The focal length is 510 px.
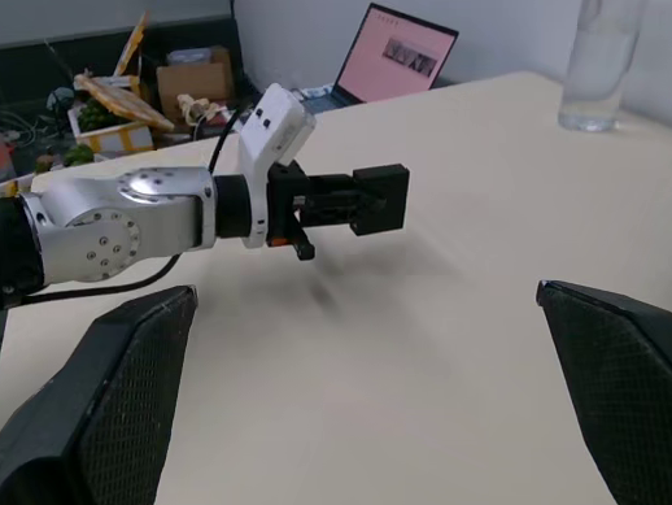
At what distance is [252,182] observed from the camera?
360 millimetres

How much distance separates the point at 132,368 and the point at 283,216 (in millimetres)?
314

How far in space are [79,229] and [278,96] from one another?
0.158 meters

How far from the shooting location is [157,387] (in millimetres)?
78

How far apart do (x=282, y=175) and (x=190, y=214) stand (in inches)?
2.82

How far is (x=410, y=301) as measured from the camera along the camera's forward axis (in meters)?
0.404

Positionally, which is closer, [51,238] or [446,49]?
[51,238]

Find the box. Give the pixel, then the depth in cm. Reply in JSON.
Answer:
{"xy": [379, 199], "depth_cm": 40.8}

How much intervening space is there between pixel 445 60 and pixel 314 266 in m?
0.728

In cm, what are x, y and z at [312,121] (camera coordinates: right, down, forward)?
(-1.6, -9.0, 34.8)

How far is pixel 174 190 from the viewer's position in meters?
0.345

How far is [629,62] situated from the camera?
62.1 cm

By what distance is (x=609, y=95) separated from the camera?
635 millimetres

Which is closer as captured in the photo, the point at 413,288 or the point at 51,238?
the point at 51,238

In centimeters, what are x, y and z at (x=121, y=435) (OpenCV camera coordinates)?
(-2.8, 2.4, 6.5)

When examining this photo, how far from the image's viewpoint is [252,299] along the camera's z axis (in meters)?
0.406

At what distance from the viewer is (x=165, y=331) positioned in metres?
0.083
